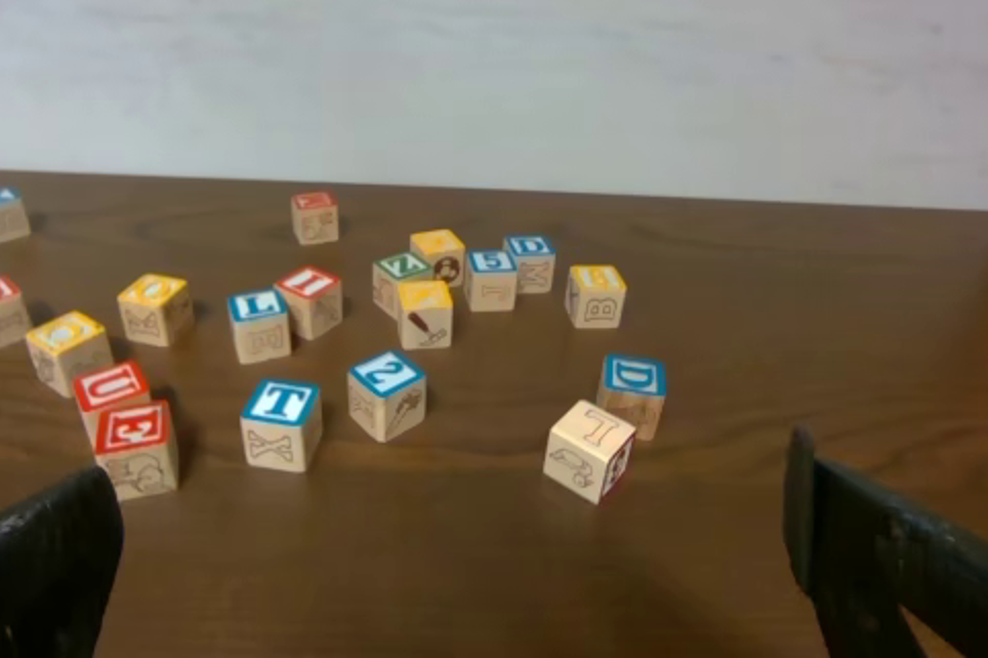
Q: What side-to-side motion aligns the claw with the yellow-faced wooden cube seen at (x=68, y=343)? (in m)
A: 0.199 metres to the left
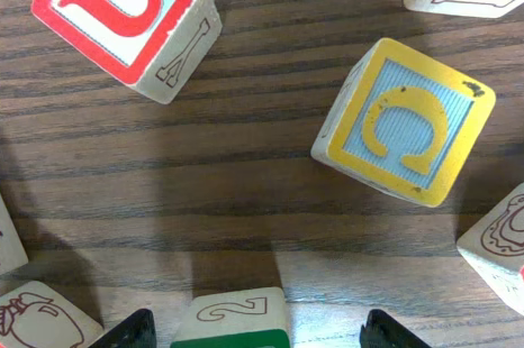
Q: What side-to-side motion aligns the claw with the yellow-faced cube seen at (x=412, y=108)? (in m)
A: 0.036 metres to the right
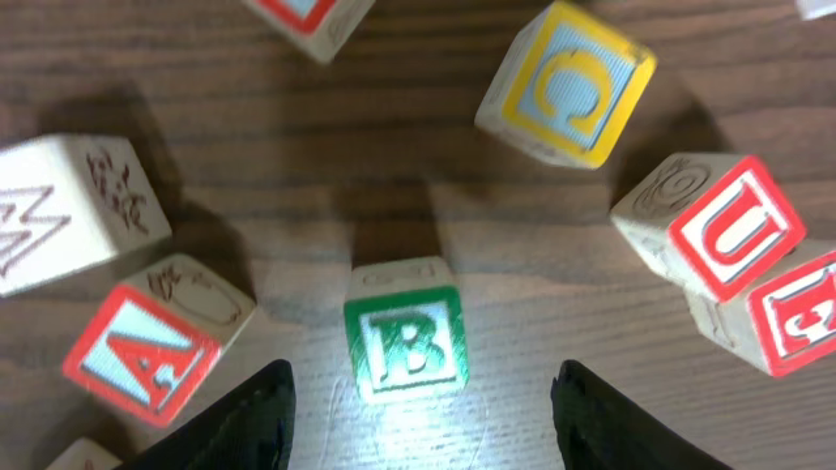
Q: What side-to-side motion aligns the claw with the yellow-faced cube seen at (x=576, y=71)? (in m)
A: 0.037 metres to the right
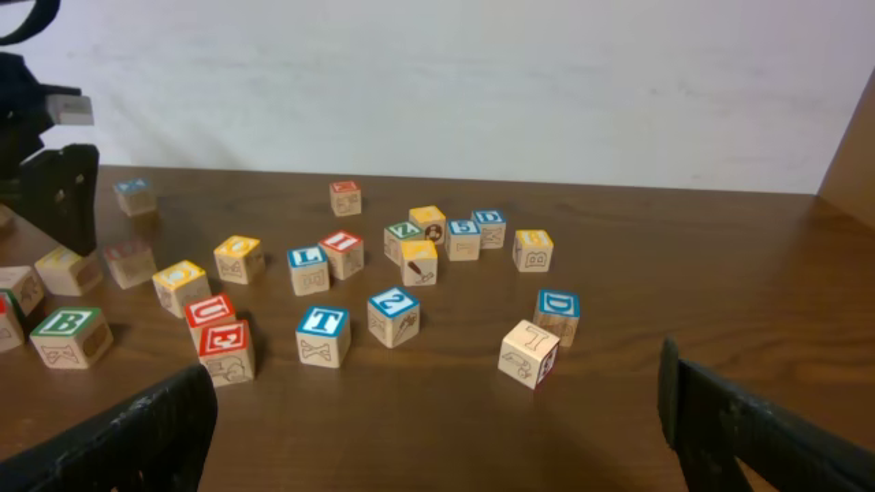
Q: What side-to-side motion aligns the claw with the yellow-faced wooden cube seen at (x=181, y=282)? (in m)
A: 0.199 metres to the left
